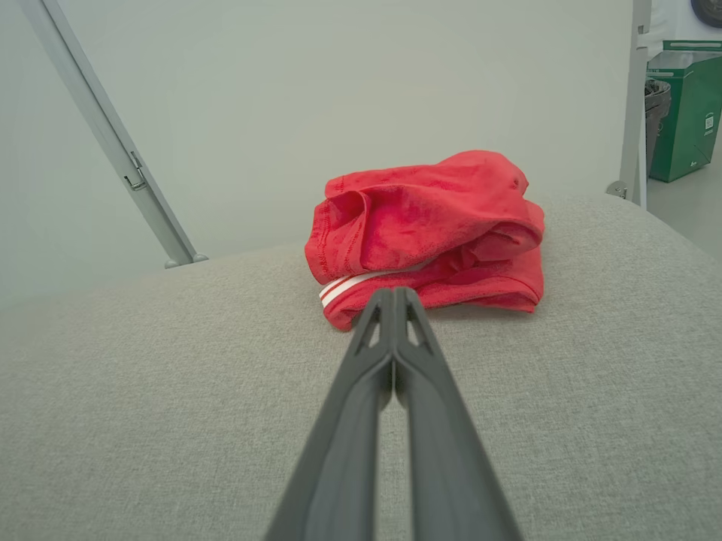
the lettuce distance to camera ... lettuce not visible
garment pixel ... x=429, y=236
